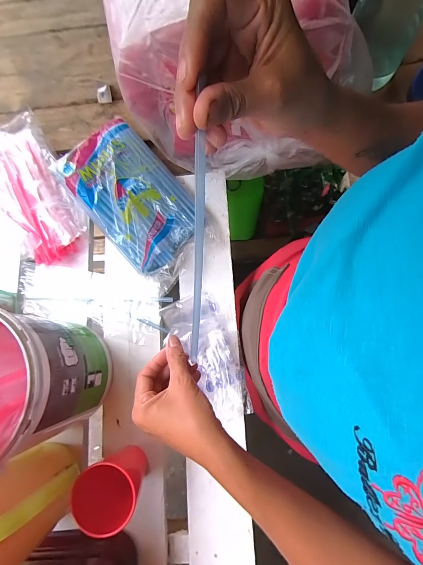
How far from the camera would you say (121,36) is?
1.616 feet

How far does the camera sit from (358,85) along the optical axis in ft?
1.43

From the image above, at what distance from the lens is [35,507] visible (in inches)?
11.58

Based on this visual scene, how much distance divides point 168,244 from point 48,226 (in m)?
0.21

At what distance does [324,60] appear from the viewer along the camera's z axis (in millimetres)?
411

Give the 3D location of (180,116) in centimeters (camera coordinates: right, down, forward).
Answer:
(-1.8, -9.4, 17.0)

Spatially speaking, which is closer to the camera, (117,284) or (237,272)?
(117,284)

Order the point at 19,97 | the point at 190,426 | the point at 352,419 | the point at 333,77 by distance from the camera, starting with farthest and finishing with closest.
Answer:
the point at 19,97
the point at 333,77
the point at 190,426
the point at 352,419

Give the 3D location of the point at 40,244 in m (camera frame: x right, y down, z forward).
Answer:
(-0.290, -0.065, 0.506)

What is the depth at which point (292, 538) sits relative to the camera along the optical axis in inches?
10.03

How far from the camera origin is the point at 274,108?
180 millimetres

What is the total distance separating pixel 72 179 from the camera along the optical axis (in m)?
0.52

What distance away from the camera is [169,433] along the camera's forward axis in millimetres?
282

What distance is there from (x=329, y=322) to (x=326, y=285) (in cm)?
2.4

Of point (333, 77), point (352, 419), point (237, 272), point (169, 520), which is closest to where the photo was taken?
point (352, 419)

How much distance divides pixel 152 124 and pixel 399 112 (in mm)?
405

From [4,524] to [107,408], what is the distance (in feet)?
0.69

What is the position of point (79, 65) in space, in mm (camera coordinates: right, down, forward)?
(-282, -460, 634)

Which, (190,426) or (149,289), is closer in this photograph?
(190,426)

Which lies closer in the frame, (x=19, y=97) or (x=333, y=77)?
(x=333, y=77)

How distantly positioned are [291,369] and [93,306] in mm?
385

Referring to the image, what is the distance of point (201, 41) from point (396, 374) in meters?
0.20

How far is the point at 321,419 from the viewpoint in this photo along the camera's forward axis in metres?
0.19
